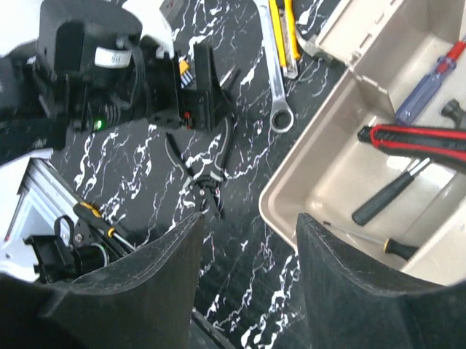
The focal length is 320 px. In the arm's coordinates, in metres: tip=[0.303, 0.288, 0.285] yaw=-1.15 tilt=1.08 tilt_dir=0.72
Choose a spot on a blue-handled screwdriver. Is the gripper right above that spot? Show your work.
Blue-handled screwdriver: pixel (427, 83)
Spot straight below the gripper: (349, 215)
Gap right in the image ~ 0.093 m
Gap up in the image ~ 0.138 m
Image right, in the arm's axes = (cos(yaw), sin(yaw)) = (cos(-1.15), sin(-1.15)) = (0.408, -0.913)
Image up, in the arm's axes = (-sin(yaw), cos(yaw)) = (0.913, 0.408)
Move = gap right * image right + gap up * image up = 0.093 * (0.408, -0.913) + 0.138 * (0.913, 0.408) = (0.164, -0.029) m
Goal = tip + move = (0.303, 0.288) + (0.164, -0.029) = (0.467, 0.259) m
Length of the move = sqrt(0.164**2 + (-0.029)**2) = 0.167 m
Lined up (within 0.02 m)? 0.167 >= 0.02, so no
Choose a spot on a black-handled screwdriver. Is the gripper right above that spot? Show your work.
Black-handled screwdriver: pixel (384, 198)
Spot straight below the gripper: (349, 215)
Gap right in the image ~ 0.042 m
Gap up in the image ~ 0.018 m
Image right, in the arm's axes = (cos(yaw), sin(yaw)) = (cos(-1.15), sin(-1.15)) = (0.408, -0.913)
Image up, in the arm's axes = (-sin(yaw), cos(yaw)) = (0.913, 0.408)
Move = gap right * image right + gap up * image up = 0.042 * (0.408, -0.913) + 0.018 * (0.913, 0.408) = (0.034, -0.031) m
Goal = tip + move = (0.303, 0.288) + (0.034, -0.031) = (0.337, 0.257) m
Length of the move = sqrt(0.034**2 + (-0.031)**2) = 0.046 m
Lined up (within 0.02 m)? 0.046 >= 0.02, so no
